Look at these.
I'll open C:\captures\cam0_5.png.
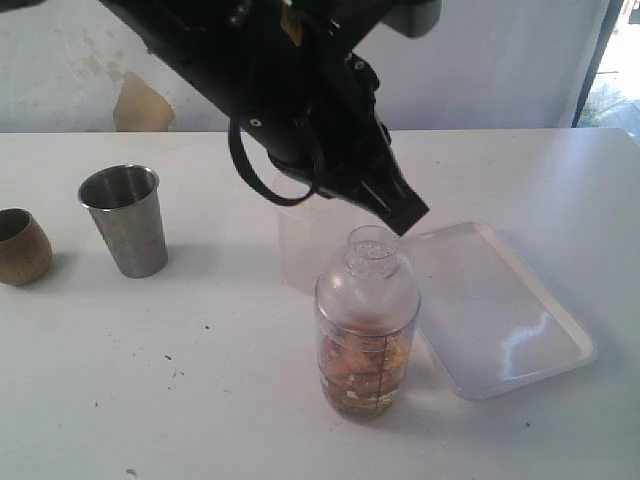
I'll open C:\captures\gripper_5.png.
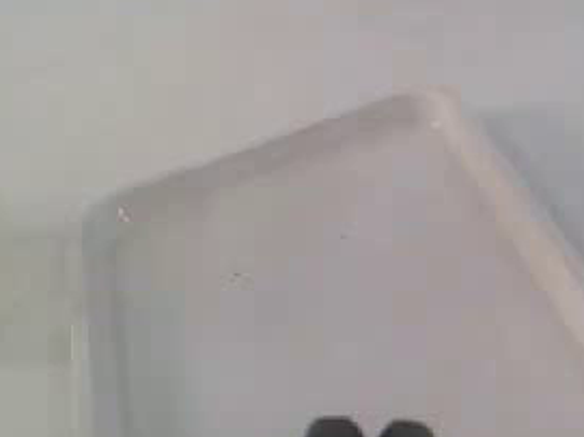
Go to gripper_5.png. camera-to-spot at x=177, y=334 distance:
42.0 centimetres
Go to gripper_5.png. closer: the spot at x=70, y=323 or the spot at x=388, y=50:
The spot at x=70, y=323
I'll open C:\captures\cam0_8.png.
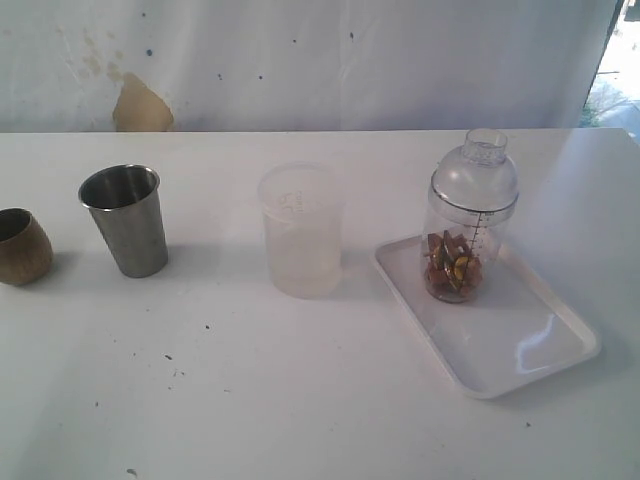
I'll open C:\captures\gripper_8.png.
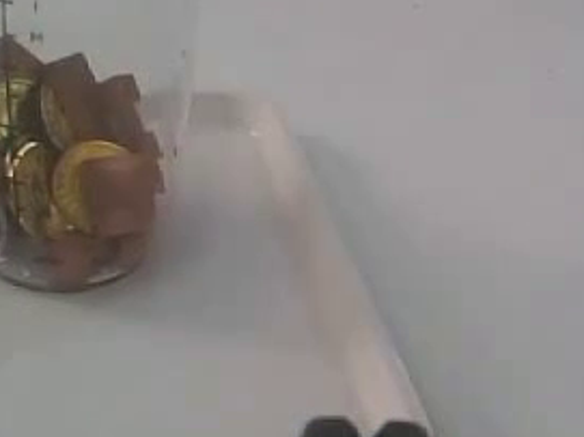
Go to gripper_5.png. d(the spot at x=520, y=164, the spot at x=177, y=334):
16.2 centimetres
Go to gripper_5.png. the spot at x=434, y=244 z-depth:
42.0 centimetres
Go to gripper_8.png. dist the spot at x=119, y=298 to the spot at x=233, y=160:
11.0 centimetres
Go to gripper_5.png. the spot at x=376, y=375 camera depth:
37.0 centimetres
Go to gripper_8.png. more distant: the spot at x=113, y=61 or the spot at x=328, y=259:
The spot at x=328, y=259
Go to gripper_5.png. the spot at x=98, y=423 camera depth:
38.6 centimetres
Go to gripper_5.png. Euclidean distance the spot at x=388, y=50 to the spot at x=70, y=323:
23.3 centimetres
